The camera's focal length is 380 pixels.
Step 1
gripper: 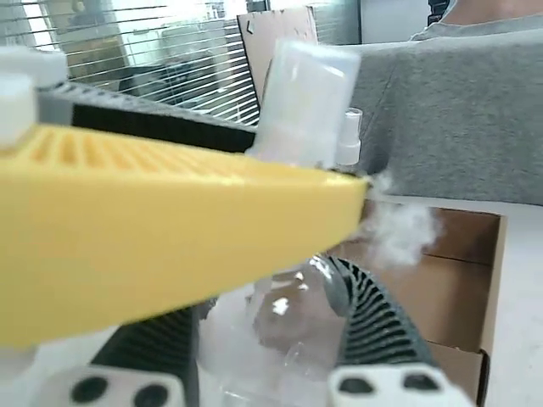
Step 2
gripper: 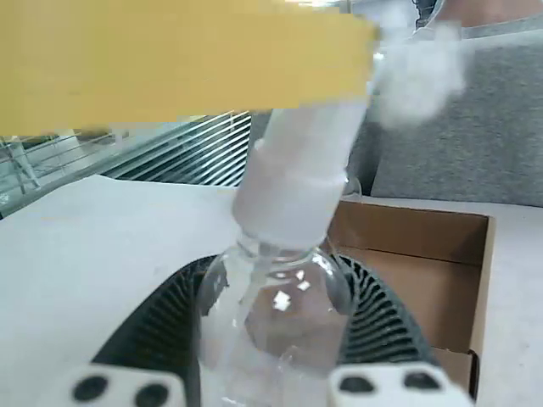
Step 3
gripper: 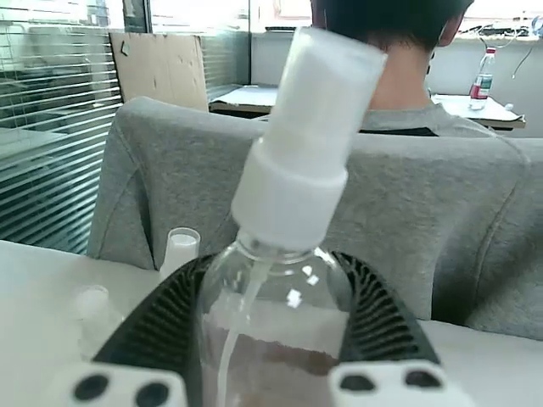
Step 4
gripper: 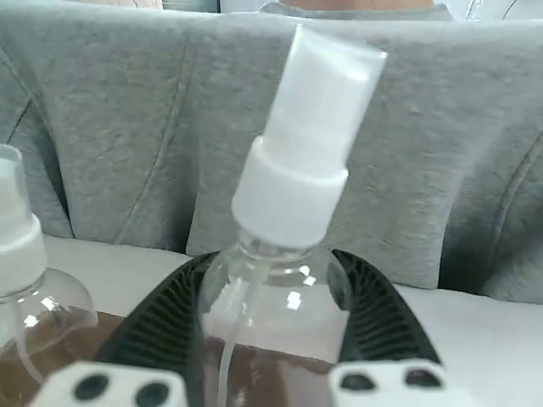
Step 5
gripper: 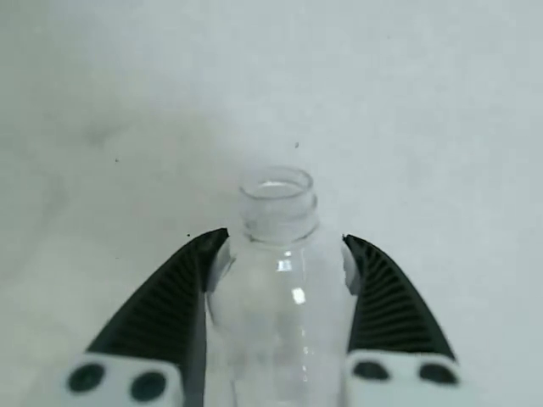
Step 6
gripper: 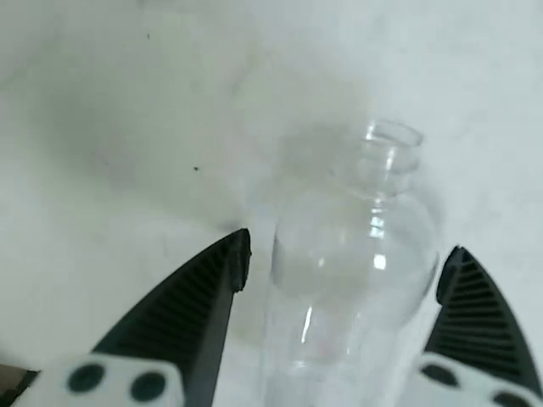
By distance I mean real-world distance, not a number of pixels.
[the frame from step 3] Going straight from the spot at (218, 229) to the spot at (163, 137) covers 10.5 centimeters.
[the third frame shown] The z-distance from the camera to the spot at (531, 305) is 36.4 centimeters.
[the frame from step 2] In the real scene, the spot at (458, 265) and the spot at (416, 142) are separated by 15.3 centimeters, point to point.
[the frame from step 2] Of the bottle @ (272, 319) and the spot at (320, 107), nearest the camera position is the spot at (320, 107).
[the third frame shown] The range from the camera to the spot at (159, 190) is 38.6 centimeters.
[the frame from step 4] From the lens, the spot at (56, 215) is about 32.0 centimeters away.
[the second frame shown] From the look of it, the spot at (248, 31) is 6.3 centimeters from the camera.
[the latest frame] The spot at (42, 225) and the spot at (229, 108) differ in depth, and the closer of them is the spot at (229, 108).
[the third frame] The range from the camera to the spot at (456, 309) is 38.8 centimeters.
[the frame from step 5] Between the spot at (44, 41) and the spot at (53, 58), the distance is 0.6 centimeters.
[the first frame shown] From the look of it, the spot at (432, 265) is 40.6 centimeters from the camera.
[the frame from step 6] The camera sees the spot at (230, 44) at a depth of 11.2 centimeters.
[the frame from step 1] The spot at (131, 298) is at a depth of 5.9 centimeters.
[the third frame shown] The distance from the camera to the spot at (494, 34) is 219.8 centimeters.
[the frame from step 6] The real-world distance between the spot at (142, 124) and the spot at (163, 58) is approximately 2.2 centimeters.
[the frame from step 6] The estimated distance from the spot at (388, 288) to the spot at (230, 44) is 10.0 centimeters.
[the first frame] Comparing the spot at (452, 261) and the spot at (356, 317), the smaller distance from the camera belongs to the spot at (356, 317).
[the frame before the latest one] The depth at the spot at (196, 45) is 13.8 centimeters.
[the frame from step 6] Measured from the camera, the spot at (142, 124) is 12.4 centimeters away.
